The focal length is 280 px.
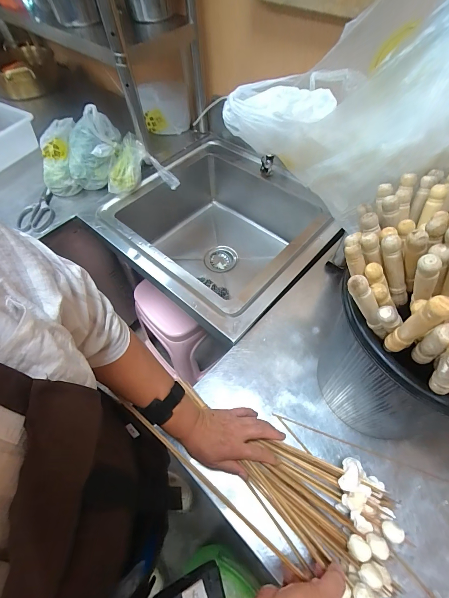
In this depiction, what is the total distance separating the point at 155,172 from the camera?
901mm

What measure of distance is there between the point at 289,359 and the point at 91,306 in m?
0.390

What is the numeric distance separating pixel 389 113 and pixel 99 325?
1.321ft

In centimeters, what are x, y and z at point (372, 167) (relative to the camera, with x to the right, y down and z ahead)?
(17.5, -15.6, 33.4)

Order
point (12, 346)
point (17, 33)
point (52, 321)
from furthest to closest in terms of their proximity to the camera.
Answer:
point (17, 33), point (52, 321), point (12, 346)

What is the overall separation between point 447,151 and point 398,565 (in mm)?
541

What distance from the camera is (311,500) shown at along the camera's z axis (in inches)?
16.15

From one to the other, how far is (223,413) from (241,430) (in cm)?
3.9

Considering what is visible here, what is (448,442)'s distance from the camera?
475 mm

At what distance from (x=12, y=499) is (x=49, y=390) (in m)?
0.064

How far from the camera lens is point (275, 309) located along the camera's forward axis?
2.062 feet

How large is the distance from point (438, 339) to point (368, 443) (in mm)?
365

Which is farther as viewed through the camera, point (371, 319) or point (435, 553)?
point (435, 553)

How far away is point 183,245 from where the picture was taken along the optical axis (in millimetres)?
1011

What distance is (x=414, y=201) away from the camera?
13.07 inches

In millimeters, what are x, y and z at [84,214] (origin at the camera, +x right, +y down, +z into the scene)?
(-398, -242, 804)

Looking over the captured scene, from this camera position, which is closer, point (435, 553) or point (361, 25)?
point (361, 25)

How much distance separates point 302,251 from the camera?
2.277ft

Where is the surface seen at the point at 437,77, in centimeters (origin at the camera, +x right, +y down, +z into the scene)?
(20.7, -21.6, 27.5)

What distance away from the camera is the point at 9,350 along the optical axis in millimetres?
189

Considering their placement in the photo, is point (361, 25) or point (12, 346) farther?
point (361, 25)

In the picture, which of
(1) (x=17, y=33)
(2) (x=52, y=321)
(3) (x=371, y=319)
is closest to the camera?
(2) (x=52, y=321)

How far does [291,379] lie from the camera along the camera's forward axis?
546 mm
